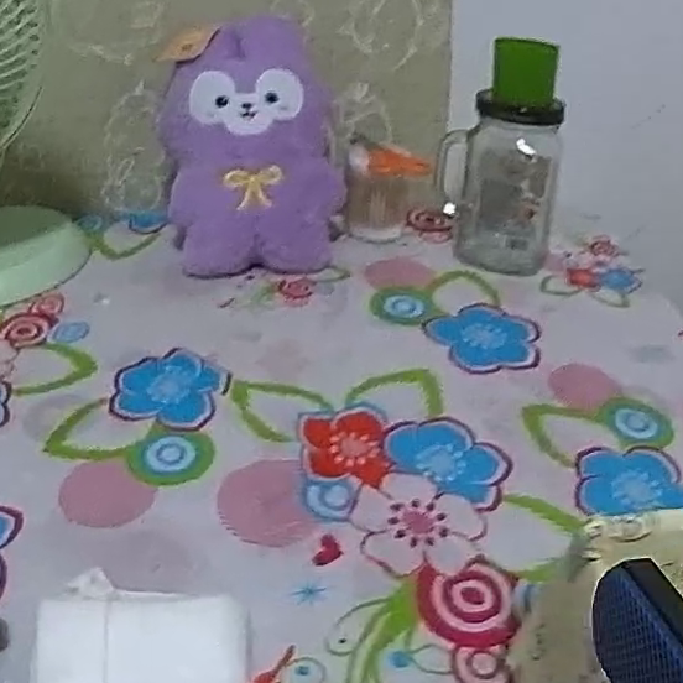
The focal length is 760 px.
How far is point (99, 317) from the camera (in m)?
0.554
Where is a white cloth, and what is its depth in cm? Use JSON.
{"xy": [123, 665], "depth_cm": 27.8}
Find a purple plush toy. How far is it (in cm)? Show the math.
Location: (254, 194)
Opposite edges: (171, 156), (325, 138)
Apparent span = sqrt((325 - 171)**2 + (156 - 138)**2) = 155 px
Physical span ~ 12.5 cm
Distance from the camera = focal length * physical span / apparent span = 760 * 12.5 / 155 = 61.3 cm
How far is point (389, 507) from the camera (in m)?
0.384
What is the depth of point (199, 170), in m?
0.586
